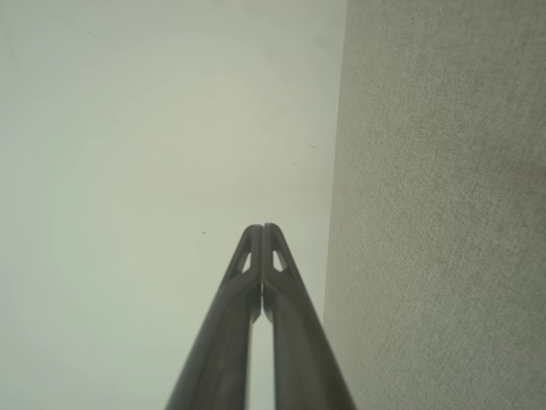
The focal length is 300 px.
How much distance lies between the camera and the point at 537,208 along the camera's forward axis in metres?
0.133

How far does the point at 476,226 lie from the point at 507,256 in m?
0.024

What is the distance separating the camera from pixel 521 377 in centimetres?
14.0

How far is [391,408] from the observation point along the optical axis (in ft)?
0.889

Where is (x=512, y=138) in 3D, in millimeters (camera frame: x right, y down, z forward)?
(115, -32, 145)

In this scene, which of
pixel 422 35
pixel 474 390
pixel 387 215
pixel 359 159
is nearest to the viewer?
pixel 474 390

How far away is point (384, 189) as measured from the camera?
0.279 m

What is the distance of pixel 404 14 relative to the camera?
23.8 centimetres

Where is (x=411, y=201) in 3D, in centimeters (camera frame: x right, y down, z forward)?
(10.6, -0.2, 23.1)

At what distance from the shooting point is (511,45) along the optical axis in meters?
0.144

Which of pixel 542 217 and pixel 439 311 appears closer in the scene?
pixel 542 217

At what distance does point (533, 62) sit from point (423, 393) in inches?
8.82

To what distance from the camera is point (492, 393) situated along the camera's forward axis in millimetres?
157

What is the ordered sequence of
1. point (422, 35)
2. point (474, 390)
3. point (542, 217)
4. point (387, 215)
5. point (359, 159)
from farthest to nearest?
point (359, 159)
point (387, 215)
point (422, 35)
point (474, 390)
point (542, 217)

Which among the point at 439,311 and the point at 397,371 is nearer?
the point at 439,311

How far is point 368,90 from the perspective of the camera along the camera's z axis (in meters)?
0.319

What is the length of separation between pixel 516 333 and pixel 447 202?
0.082 m

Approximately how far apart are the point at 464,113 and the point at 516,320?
11.5cm

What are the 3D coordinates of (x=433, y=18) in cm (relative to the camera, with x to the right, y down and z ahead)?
(10.5, -12.2, 20.2)

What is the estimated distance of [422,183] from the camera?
0.217 metres

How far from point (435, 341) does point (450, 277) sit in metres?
0.052

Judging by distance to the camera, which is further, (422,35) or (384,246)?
(384,246)

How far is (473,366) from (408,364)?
0.258ft
